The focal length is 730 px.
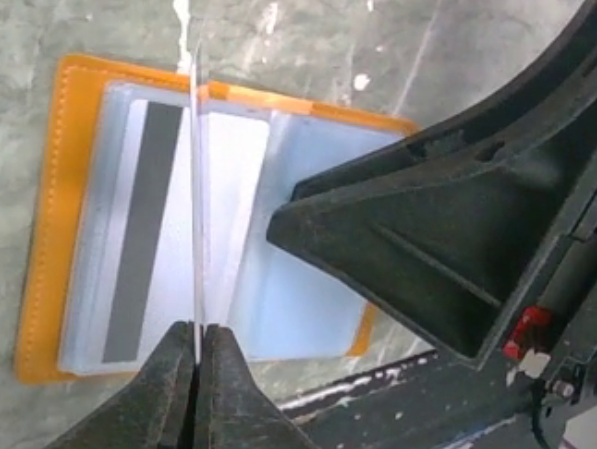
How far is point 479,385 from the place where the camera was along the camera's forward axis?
41.7 centimetres

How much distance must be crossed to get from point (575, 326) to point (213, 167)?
0.391ft

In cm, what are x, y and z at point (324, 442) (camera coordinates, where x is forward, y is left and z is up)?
(33.6, -1.2, -10.2)

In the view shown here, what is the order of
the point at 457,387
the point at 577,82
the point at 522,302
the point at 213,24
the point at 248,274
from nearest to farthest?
1. the point at 577,82
2. the point at 522,302
3. the point at 213,24
4. the point at 248,274
5. the point at 457,387

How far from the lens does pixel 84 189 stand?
8.49 inches

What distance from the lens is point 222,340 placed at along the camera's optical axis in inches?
5.00

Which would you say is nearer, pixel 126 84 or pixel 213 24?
pixel 126 84

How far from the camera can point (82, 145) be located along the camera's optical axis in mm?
213

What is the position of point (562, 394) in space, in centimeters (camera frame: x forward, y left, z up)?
(46.6, -16.5, -10.7)

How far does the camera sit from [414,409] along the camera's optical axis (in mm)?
380

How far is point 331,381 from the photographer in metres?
0.330

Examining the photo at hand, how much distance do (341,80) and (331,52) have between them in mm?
12

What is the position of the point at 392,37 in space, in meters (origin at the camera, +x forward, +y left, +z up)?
(0.296, -0.037, 0.074)

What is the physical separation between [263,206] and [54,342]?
86 millimetres

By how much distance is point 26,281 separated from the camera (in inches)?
8.52

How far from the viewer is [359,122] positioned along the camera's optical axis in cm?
29.3

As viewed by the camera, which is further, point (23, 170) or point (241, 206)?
point (241, 206)

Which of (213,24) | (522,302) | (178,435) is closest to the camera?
(178,435)

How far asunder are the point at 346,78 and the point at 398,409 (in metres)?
0.175

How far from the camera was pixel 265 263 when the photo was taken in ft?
0.876

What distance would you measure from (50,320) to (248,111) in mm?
94

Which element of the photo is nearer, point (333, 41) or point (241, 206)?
point (241, 206)

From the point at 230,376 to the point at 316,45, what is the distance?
0.185 metres
